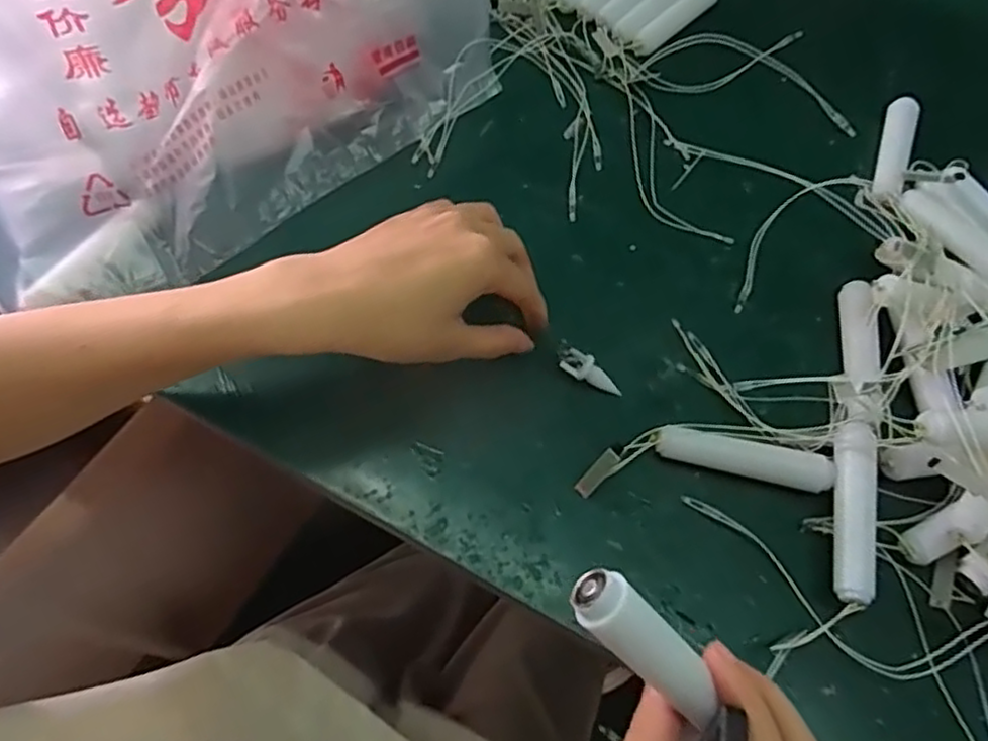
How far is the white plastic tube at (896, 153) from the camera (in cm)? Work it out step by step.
Edge pixels: (906, 96), (885, 198)
True size ≈ 7.0 cm
Size in the image = √((906 − 885)² + (198 − 96)²) = 104 px
Focal length ≈ 690 px
Distance from the camera = focal length × true size / size in the image = 690 × 7.0 / 104 = 46.4 cm
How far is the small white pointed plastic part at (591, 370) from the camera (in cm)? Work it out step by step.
Edge pixels: (558, 362), (621, 391)
True size ≈ 3.8 cm
Size in the image = √((621 − 558)² + (391 − 362)²) = 69 px
Distance from the camera = focal length × true size / size in the image = 690 × 3.8 / 69 = 38.0 cm
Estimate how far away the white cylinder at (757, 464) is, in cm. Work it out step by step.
Edge pixels: (656, 437), (835, 478)
True size ≈ 9.5 cm
Size in the image = √((835 − 656)² + (478 − 437)²) = 184 px
Distance from the camera = focal length × true size / size in the image = 690 × 9.5 / 184 = 35.6 cm
